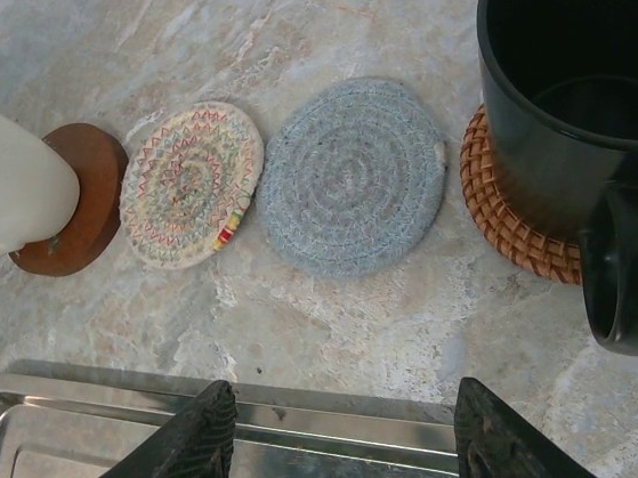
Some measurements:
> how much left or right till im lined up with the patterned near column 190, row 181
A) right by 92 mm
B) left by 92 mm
B
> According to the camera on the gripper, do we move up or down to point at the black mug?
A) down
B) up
B
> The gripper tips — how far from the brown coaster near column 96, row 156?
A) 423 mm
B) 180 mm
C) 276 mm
C
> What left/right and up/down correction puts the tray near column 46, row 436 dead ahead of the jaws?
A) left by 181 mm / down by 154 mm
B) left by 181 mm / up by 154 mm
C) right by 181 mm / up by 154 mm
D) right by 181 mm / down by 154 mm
A
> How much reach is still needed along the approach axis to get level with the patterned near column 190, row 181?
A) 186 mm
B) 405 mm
A
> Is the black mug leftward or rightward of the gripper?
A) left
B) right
B
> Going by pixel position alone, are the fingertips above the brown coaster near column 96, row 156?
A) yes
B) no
B
